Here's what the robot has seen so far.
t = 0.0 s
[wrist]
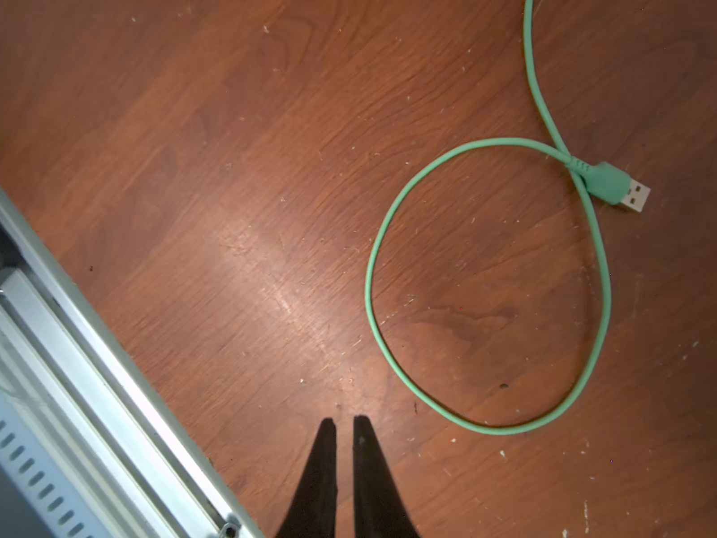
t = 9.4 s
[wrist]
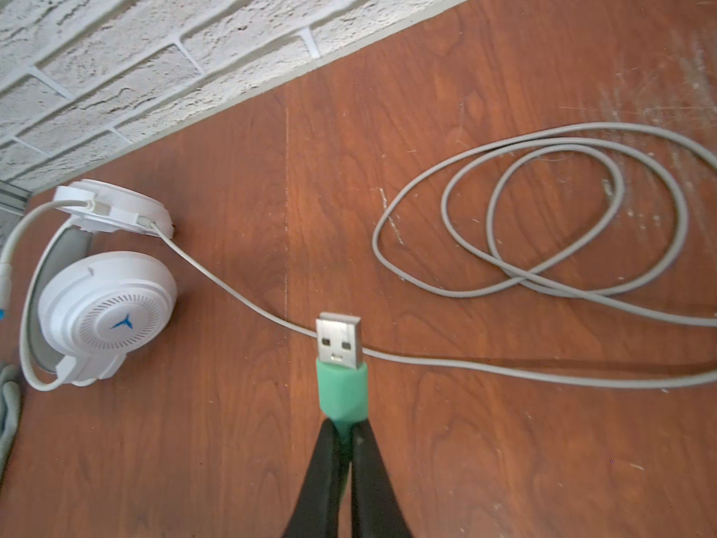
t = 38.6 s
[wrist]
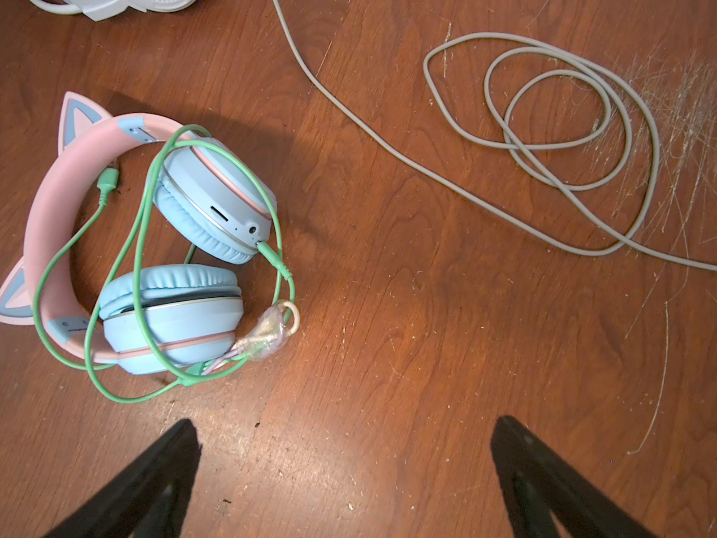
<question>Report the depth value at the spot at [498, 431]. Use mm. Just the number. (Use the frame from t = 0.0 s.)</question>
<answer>179</answer>
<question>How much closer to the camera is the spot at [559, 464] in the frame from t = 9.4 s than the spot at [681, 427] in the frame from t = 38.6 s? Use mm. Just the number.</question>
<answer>68</answer>
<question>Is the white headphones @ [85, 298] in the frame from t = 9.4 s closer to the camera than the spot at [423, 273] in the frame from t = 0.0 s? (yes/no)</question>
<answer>No</answer>
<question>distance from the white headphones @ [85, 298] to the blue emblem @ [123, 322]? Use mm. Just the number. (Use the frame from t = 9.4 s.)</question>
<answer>36</answer>
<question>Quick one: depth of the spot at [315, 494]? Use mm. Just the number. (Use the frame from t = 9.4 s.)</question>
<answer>65</answer>
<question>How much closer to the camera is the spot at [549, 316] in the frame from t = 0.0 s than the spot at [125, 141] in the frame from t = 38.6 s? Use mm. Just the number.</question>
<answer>55</answer>
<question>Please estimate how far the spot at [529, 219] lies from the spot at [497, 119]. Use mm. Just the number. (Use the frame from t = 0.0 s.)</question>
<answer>52</answer>
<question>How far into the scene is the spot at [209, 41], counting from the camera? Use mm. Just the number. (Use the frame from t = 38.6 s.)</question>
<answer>268</answer>
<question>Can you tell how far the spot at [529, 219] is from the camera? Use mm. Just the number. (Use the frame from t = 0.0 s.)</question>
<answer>165</answer>
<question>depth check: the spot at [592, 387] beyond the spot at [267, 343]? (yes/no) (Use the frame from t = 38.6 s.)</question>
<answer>Yes</answer>
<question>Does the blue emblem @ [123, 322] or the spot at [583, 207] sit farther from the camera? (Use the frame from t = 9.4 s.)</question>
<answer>blue emblem @ [123, 322]</answer>
